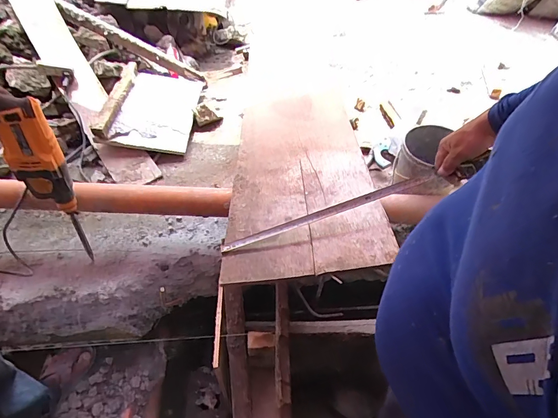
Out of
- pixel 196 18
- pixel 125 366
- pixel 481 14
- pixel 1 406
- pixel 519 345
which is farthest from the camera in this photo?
pixel 481 14

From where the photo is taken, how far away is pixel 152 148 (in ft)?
4.086

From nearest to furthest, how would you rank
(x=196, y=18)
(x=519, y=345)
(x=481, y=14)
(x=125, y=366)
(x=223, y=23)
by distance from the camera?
(x=519, y=345) < (x=125, y=366) < (x=196, y=18) < (x=223, y=23) < (x=481, y=14)

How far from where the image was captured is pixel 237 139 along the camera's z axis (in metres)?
1.466

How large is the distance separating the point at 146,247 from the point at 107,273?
0.121 metres

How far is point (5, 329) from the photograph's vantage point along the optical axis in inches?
38.61

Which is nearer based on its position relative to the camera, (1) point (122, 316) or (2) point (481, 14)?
(1) point (122, 316)

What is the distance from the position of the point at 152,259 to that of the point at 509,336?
967 mm

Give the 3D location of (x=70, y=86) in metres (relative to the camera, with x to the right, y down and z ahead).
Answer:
(-0.707, -0.414, 1.228)

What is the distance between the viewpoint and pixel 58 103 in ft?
4.146

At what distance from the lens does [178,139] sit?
1297mm

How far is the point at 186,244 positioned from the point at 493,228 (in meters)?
0.932

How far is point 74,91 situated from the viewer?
123.2 cm

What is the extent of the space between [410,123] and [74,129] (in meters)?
1.197

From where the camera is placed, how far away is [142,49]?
137.6 centimetres

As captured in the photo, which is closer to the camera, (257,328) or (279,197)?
(279,197)

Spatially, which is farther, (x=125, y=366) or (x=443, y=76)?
(x=443, y=76)

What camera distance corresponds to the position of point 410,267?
0.371 meters

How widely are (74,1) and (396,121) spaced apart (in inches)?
45.99

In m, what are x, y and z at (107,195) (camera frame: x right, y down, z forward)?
(-0.452, -0.034, 0.956)

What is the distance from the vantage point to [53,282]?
976 millimetres

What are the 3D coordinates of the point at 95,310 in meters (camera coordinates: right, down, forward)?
(-0.495, 0.274, 0.977)

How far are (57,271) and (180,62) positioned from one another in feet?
3.198
